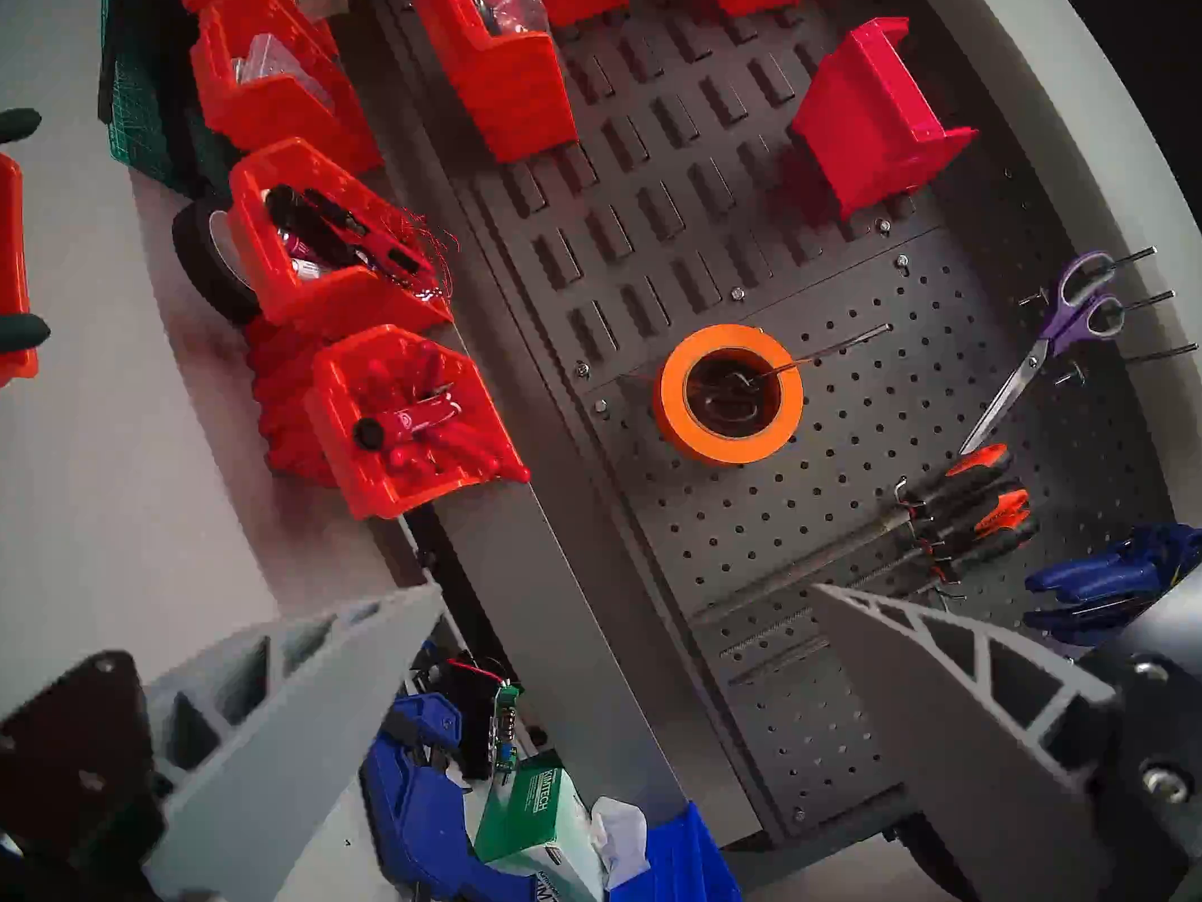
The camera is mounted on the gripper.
d(the tissue box at 535,818, the orange tape roll at 725,425): 34.2 centimetres
the orange tape roll at 725,425 measured width: 12.3 centimetres
the grey perforated pegboard at 625,234 camera range: 48.0 centimetres
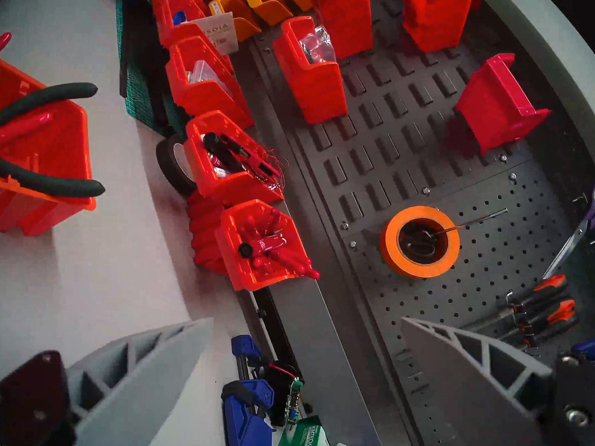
the orange tape roll camera range: 42.4 centimetres
